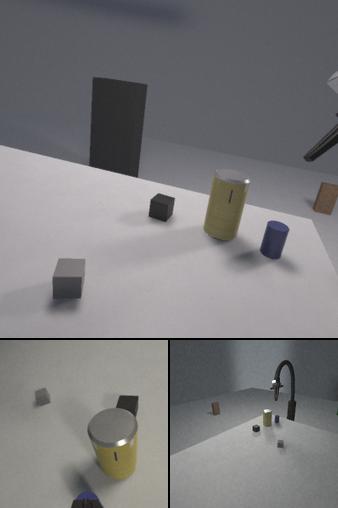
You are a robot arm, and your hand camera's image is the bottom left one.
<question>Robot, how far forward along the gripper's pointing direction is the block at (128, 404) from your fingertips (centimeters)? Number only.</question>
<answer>23.0</answer>
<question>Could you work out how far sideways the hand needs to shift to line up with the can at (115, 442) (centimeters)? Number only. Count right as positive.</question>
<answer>4.3</answer>
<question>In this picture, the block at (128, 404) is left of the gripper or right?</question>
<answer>right</answer>
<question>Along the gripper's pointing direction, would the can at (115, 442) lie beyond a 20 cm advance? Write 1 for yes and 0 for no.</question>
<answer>0</answer>
